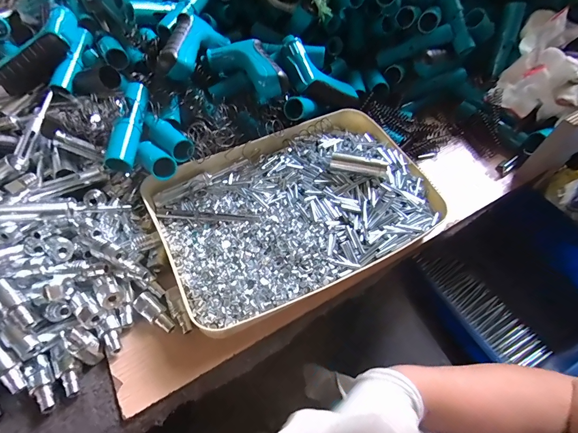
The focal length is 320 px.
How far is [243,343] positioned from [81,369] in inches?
6.22

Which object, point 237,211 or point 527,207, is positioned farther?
point 527,207

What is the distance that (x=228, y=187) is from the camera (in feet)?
1.401

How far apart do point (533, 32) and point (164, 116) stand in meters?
0.605

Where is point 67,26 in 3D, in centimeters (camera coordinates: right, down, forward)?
(-31.0, -26.7, 45.4)

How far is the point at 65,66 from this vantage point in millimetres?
457

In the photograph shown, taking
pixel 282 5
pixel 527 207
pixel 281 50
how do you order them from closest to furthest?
pixel 281 50 → pixel 282 5 → pixel 527 207

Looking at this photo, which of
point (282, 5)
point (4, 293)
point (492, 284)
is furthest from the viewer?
point (492, 284)

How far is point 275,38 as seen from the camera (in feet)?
1.800

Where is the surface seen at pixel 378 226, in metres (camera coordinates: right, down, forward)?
(0.105, 0.012, 0.382)

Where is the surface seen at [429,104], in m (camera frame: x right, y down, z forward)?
(0.244, -0.195, 0.563)

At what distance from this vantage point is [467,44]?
530 mm

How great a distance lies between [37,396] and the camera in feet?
0.975

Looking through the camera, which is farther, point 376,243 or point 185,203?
point 185,203

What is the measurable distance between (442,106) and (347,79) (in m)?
0.178

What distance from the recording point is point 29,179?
0.391 metres

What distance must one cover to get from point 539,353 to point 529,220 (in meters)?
0.253

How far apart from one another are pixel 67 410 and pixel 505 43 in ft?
2.552

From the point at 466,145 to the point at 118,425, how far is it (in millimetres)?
595

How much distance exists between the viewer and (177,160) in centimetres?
39.4

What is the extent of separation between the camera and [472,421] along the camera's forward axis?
0.961 ft

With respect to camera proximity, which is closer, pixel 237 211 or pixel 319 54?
pixel 237 211

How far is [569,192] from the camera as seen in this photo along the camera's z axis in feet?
2.424
